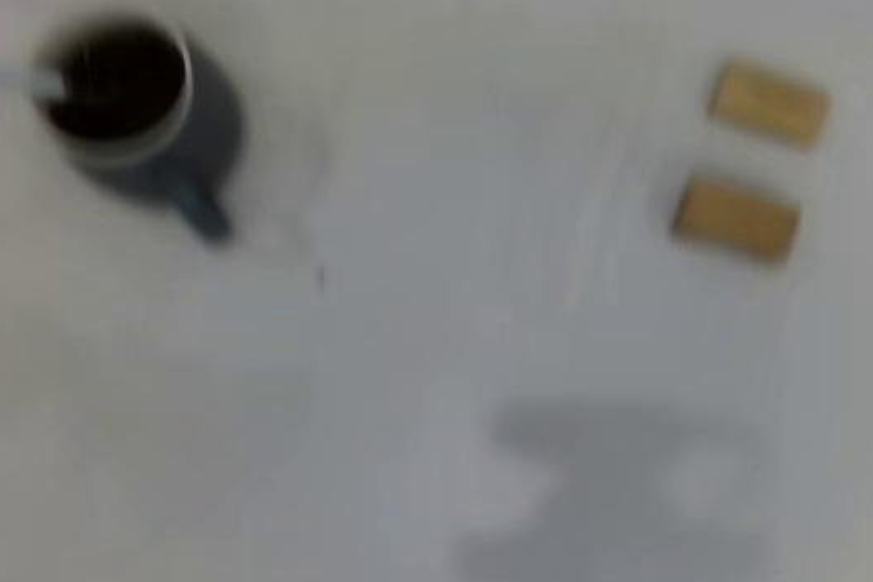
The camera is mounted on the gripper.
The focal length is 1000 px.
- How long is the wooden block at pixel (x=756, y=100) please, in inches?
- about 2.4 inches
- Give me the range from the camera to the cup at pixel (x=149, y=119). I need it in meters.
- about 0.502 meters
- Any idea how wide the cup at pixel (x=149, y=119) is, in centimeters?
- about 11.1 centimeters
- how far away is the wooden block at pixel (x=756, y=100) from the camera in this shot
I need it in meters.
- about 0.562 meters
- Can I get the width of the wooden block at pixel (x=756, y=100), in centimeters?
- about 3.1 centimeters
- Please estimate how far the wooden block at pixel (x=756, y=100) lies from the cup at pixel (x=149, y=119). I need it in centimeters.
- about 32.4 centimeters
